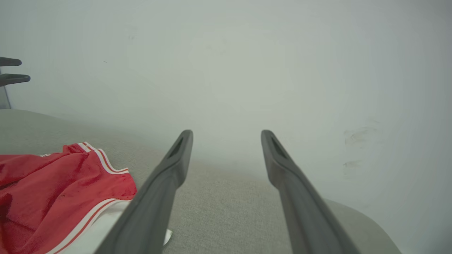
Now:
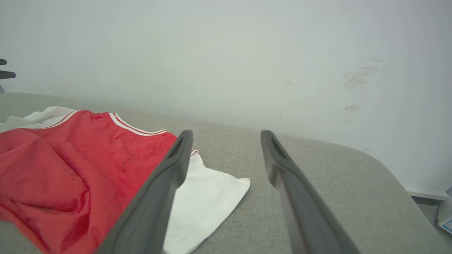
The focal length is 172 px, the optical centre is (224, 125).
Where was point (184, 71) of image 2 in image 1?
[191, 110]
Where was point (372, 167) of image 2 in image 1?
[373, 233]
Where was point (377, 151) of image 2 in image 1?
[376, 209]
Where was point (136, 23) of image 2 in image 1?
[153, 62]
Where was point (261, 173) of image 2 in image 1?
[260, 234]
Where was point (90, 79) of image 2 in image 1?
[98, 106]
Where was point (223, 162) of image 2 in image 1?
[222, 217]
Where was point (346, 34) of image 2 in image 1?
[346, 95]
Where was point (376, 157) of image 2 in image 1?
[375, 215]
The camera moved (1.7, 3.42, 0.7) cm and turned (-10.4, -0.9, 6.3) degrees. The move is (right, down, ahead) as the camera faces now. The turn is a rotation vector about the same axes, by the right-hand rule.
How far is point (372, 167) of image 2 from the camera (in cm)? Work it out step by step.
In image 1: (373, 233)
Lens distortion: too large to triangulate
Estimated depth ≈ 34.1 cm
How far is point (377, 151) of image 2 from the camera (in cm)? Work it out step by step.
In image 1: (376, 209)
Lens distortion: too large to triangulate
Estimated depth ≈ 57.7 cm
